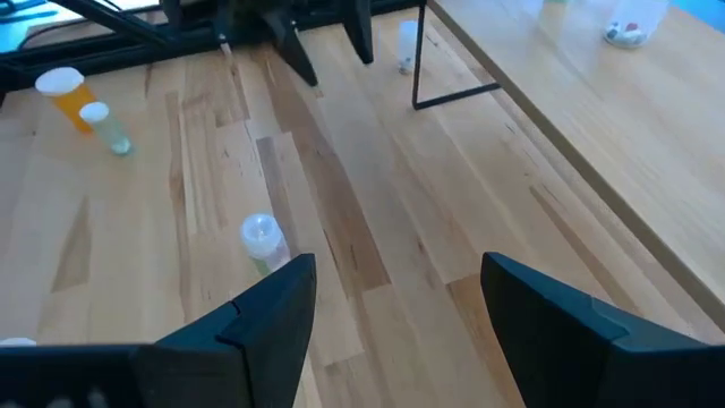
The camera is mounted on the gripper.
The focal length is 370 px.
Q1. Say whether the arm needs to shift left or right to align with the bottle located at (261,232).
Options: left | right
A1. left

Q2. how far ahead along the gripper direction is the bottle located at (261,232)
Options: 27 cm | 18 cm | 59 cm | 40 cm
A2. 18 cm

